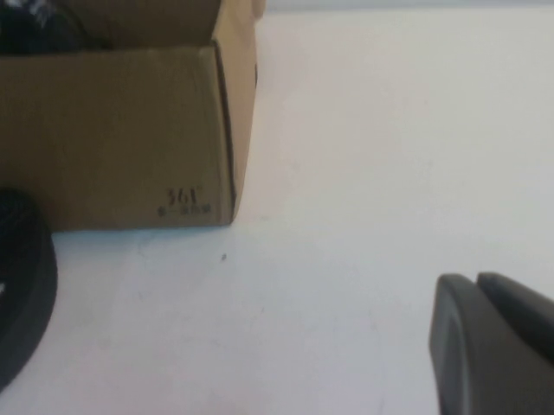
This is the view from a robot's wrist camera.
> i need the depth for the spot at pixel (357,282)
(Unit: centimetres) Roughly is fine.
About 32 cm.
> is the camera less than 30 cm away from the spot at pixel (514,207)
No.
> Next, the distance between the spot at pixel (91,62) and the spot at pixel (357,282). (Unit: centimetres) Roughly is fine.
About 20 cm.
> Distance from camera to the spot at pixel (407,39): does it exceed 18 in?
Yes.
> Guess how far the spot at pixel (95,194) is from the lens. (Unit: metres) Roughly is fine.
About 0.35 m.
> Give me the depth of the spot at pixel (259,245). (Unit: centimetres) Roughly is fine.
About 35 cm.
